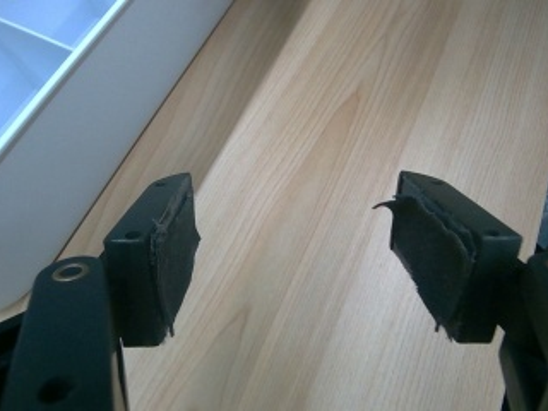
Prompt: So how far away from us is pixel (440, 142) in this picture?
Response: 219 millimeters

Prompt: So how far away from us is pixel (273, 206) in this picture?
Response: 199 millimeters

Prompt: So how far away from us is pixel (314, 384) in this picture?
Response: 170 millimeters

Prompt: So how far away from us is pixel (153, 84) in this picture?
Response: 190 millimeters

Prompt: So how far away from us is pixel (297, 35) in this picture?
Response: 242 millimeters

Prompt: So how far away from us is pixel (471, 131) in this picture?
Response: 224 millimeters

